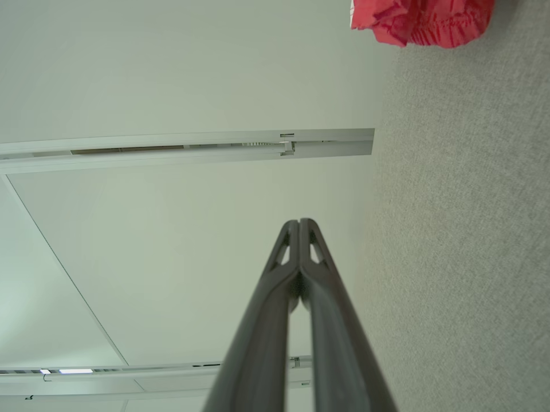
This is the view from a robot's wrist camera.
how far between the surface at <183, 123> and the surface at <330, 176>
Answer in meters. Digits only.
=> 0.403
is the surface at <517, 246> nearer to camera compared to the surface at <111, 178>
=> yep
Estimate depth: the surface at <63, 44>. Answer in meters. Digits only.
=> 0.605
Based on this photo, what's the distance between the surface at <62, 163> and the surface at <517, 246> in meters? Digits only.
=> 0.934
